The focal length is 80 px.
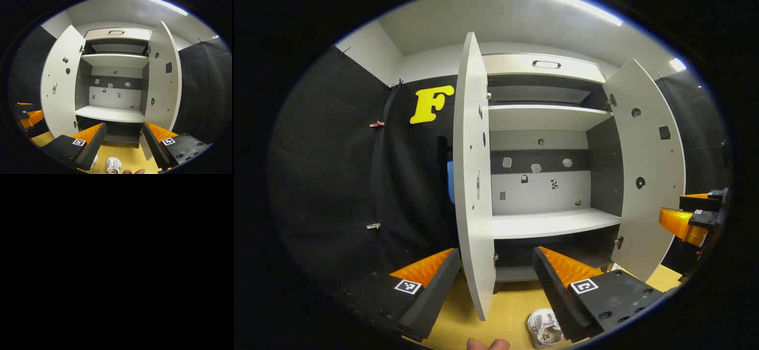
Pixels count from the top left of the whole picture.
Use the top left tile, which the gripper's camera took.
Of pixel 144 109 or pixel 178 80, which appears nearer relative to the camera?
pixel 178 80

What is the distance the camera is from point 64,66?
32.9 cm

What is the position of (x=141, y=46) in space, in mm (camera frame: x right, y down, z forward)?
(203, -377, 530)

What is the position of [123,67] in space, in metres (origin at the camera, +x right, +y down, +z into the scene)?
(0.071, -0.210, 0.723)

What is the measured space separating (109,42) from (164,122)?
64.6 cm

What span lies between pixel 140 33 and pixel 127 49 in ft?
0.73

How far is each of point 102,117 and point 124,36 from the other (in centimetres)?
62.4

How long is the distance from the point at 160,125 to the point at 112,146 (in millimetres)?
495

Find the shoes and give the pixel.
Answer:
[113, 165]

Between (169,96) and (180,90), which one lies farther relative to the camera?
(169,96)

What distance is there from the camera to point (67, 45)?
0.970 feet

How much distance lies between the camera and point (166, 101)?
0.21 meters

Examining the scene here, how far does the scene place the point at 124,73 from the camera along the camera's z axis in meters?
0.72

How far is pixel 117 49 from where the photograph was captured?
643mm

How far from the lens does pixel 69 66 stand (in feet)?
1.21

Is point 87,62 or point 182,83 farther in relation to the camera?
point 182,83

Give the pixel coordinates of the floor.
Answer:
[127, 152]

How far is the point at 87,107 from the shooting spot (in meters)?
0.63

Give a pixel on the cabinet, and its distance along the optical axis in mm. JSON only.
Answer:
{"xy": [113, 113], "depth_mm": 535}

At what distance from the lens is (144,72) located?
2.061ft

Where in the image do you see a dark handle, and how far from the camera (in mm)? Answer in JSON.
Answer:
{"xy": [116, 31], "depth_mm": 436}
